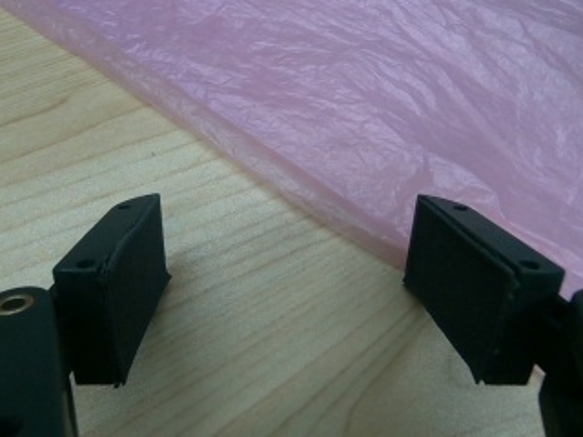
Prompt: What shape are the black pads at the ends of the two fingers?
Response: They are rectangular blocks.

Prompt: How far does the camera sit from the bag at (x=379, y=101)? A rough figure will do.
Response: Approximately 14 centimeters

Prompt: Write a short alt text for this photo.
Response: A black gripper is open above a wooden surface partly covered by a thin pink plastic sheet or bag.

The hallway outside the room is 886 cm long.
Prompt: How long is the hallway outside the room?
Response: 886 cm

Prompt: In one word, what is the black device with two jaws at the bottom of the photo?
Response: Gripper

